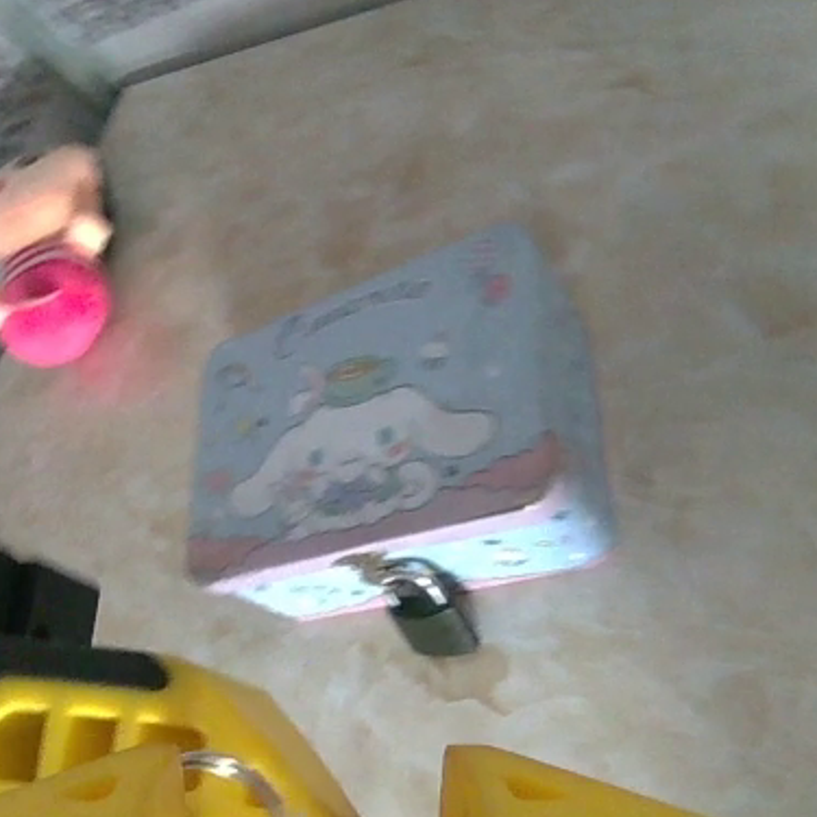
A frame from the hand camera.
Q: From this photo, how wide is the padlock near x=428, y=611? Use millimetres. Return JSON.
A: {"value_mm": 32}
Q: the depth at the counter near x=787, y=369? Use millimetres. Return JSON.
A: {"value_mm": 333}
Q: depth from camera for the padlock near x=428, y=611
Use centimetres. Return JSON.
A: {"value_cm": 35.3}
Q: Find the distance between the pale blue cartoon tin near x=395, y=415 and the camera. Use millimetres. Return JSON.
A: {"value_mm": 344}
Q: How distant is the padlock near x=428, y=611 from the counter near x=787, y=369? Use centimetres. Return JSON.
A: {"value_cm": 17.2}
